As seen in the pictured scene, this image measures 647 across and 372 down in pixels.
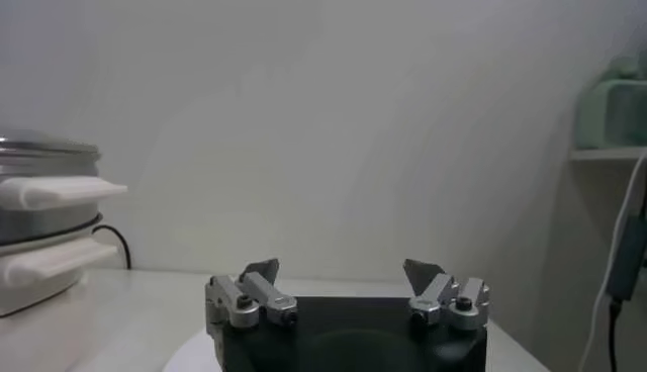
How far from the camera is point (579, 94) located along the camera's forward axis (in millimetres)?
630

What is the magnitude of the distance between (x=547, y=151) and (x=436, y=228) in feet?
0.866

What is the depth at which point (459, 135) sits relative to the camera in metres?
0.631

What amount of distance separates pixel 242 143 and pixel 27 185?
38.7cm

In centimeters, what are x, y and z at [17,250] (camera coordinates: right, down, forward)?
(-24.2, 4.9, 25.7)

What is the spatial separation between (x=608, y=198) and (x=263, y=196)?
68.3 centimetres

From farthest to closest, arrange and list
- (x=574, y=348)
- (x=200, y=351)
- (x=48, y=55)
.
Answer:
(x=574, y=348), (x=48, y=55), (x=200, y=351)

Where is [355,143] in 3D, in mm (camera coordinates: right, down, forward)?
(53, -84, 627)

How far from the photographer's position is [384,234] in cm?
64.7

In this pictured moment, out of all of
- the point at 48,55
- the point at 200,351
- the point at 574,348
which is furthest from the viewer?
the point at 574,348

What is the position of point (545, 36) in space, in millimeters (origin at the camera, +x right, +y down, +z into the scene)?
(409, -282, 615)

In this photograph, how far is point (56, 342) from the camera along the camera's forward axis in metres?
0.309

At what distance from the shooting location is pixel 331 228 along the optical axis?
25.28 inches

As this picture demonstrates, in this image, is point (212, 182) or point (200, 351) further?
point (212, 182)

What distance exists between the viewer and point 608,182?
2.139 ft

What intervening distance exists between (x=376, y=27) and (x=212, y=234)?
19.42 inches

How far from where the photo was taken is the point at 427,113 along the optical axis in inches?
24.60

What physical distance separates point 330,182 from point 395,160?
0.434 ft

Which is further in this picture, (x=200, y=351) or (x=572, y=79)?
(x=572, y=79)

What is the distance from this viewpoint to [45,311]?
0.965ft

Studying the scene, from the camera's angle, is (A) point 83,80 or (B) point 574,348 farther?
(B) point 574,348

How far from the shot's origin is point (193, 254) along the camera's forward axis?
2.094 ft

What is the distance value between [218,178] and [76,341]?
342 millimetres
